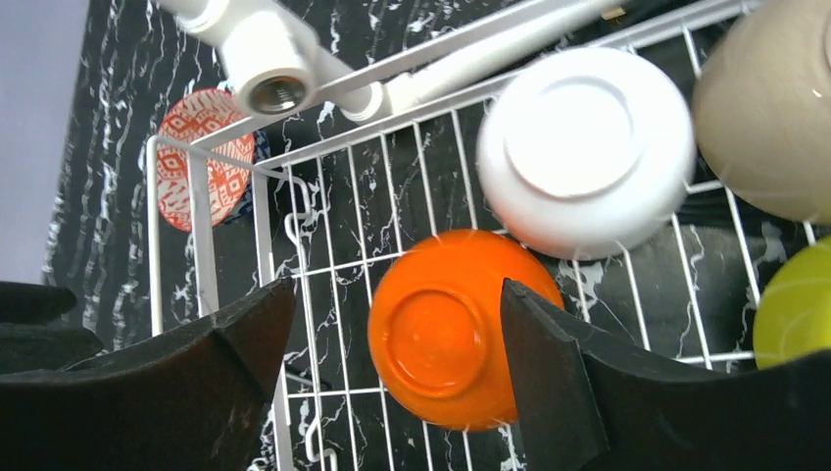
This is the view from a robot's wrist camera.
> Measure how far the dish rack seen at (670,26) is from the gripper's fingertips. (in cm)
Close to 20.5 centimetres.
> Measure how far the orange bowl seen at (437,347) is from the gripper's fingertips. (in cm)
Close to 6.9 centimetres.
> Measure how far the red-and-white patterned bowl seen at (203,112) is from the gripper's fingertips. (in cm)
Close to 30.7 centimetres.
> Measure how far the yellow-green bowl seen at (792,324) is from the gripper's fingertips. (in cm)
Close to 16.5 centimetres.
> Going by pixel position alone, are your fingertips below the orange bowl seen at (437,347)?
No.
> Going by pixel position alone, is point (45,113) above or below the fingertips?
In the picture, point (45,113) is above the fingertips.
